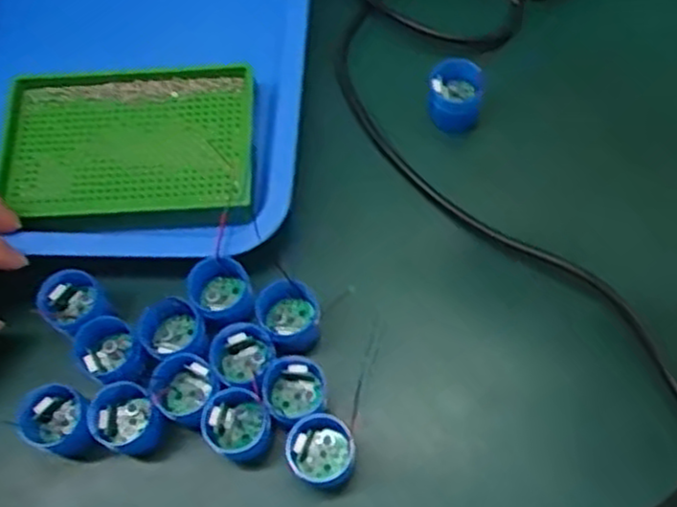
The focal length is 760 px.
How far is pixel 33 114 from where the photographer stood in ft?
1.419

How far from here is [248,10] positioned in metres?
0.627

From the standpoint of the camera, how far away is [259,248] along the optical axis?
1.270 feet

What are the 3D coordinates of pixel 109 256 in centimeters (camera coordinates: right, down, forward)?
(-11.5, 0.2, 38.7)

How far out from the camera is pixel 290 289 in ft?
1.246

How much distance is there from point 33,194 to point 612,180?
1.087ft

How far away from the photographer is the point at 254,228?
388mm

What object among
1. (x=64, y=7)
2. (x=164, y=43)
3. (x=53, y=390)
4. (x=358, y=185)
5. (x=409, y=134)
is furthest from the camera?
(x=164, y=43)

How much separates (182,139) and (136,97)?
4.1 centimetres

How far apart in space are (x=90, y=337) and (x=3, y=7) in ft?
0.921

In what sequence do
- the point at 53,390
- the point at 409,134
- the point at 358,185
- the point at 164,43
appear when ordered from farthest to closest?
the point at 164,43
the point at 409,134
the point at 358,185
the point at 53,390

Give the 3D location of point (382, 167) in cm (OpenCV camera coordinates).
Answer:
(2.4, -4.6, 41.0)

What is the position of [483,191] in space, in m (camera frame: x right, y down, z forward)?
(0.089, -0.038, 0.465)

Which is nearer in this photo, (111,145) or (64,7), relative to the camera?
(111,145)

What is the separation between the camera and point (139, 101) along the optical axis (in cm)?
43.7

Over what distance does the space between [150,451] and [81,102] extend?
0.201 meters

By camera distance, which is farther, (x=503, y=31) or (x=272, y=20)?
(x=272, y=20)

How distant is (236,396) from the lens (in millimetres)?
359

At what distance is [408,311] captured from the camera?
0.407 meters

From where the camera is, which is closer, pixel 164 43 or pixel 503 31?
pixel 503 31

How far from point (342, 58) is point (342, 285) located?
0.144 m

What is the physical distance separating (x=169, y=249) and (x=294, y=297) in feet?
0.221

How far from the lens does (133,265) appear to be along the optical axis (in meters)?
0.390
